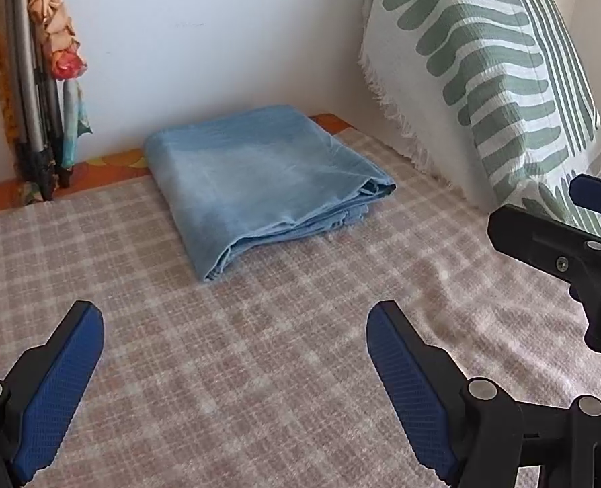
nearest pick (the spot at x=333, y=244, the spot at x=295, y=355) - The spot at x=295, y=355.
the spot at x=263, y=255 camera depth - 43.3 cm.
the spot at x=180, y=458 distance to camera - 25.9 cm.
the spot at x=510, y=297 depth (from camera) - 43.5 cm.
the spot at x=10, y=125/the spot at x=477, y=59 farther from lens - The spot at x=477, y=59.
